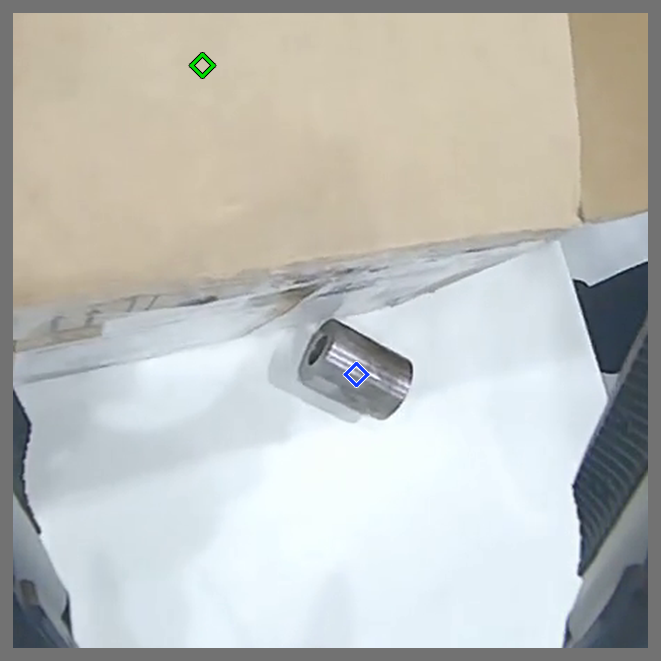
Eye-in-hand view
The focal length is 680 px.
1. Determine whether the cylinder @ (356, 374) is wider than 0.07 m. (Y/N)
N.
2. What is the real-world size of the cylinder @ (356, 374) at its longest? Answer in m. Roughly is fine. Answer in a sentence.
I'd say 0.06 m.
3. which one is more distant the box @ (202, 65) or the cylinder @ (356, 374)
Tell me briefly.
Looks like the cylinder.
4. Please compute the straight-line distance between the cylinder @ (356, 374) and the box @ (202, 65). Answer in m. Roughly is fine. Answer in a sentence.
It comes to 0.20 m.
